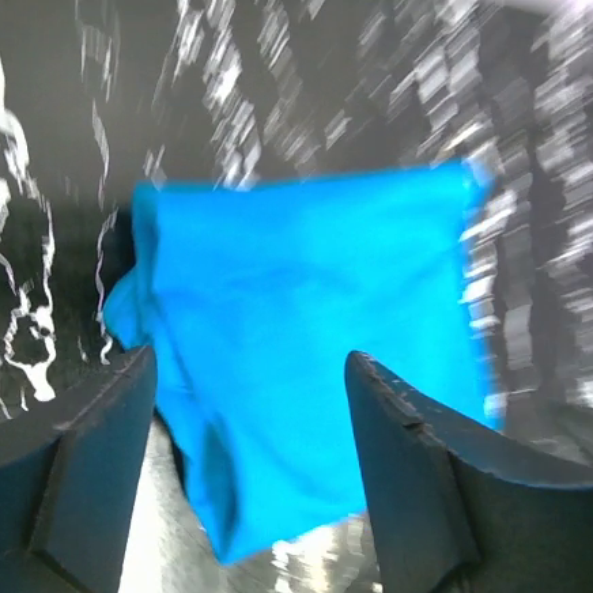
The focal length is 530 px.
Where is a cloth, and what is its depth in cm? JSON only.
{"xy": [253, 289], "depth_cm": 27.8}
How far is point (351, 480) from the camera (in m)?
0.310
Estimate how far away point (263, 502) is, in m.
0.270
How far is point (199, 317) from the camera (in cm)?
26.8
